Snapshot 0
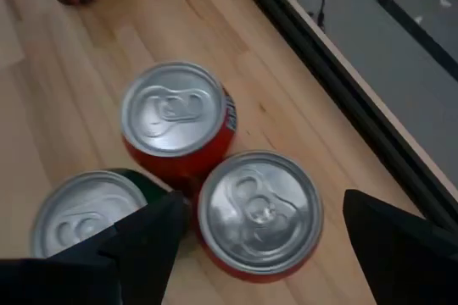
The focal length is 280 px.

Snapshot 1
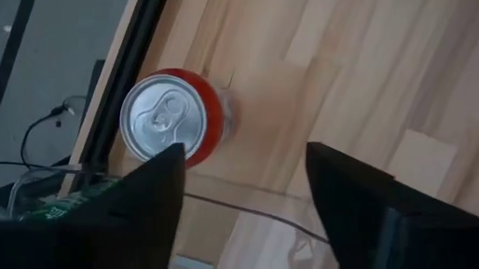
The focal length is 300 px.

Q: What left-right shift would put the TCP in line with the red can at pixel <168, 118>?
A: I'd say 3.7 centimetres left.
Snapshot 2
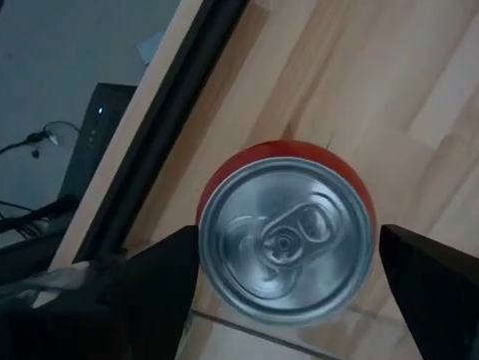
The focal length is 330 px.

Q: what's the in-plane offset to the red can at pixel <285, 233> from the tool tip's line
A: Needs 0.2 centimetres left and 0.6 centimetres up to point at the red can at pixel <285, 233>.
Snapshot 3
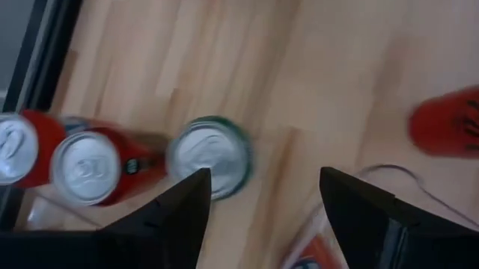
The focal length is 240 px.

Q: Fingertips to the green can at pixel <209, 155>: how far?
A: The fingertips are 6.8 centimetres from the green can at pixel <209, 155>.
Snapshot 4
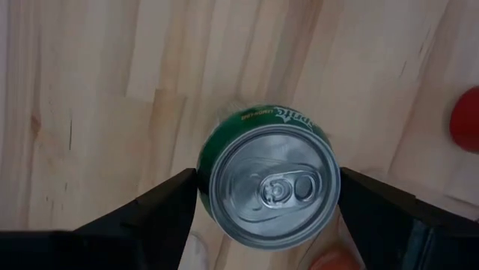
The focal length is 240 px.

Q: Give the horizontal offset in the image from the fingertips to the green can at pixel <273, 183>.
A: I'd say 0.3 centimetres right.
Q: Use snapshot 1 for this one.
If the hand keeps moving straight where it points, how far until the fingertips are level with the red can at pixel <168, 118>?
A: Roughly 6.6 centimetres ahead of the tips.
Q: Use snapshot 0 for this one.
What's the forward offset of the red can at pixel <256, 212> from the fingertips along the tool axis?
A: 1.2 centimetres.
